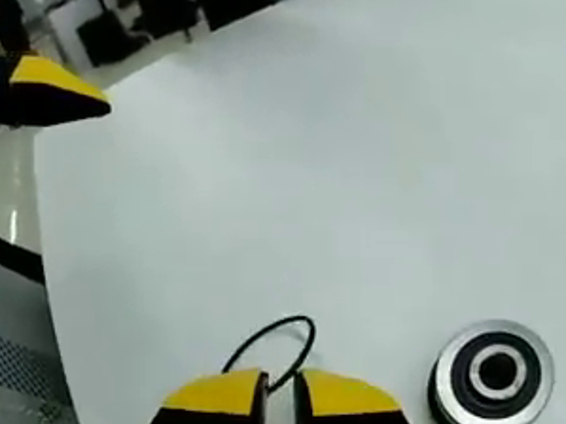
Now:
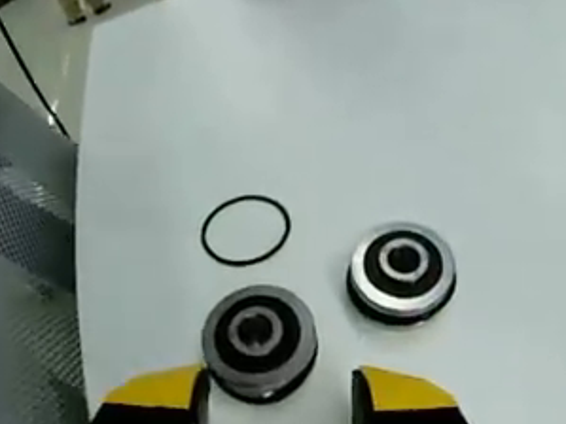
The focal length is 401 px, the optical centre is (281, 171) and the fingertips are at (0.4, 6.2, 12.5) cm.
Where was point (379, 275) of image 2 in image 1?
[471, 395]
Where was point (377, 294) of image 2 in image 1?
[470, 417]
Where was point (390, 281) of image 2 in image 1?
[485, 401]
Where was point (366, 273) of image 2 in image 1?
[454, 393]
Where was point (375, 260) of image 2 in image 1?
[465, 377]
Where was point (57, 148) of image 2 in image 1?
[23, 295]
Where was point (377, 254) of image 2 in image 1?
[467, 370]
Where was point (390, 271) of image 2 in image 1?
[484, 389]
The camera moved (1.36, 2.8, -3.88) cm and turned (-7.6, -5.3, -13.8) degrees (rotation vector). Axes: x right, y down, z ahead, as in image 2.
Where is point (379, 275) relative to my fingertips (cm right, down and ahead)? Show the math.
Same point in image 1: (471, 395)
Lens distortion: too large to triangulate
Depth by eye ≈ 14.7 cm
Right of the camera ≈ 3.8 cm
Down from the camera ≈ 4.0 cm
Offset = (right, down, depth) - fingertips = (3.8, 4.0, 14.7) - (0.4, 6.2, 12.5) = (3.4, -2.2, 2.2) cm
Between the fingers? no
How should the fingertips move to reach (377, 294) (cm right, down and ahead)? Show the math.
Same point in image 1: (470, 417)
Lens distortion: too large to triangulate
Depth by eye ≈ 14.1 cm
Right of the camera ≈ 3.6 cm
Down from the camera ≈ 4.6 cm
Offset = (right, down, depth) - fingertips = (3.6, 4.6, 14.1) - (0.4, 6.2, 12.5) = (3.2, -1.6, 1.6) cm
Between the fingers? no
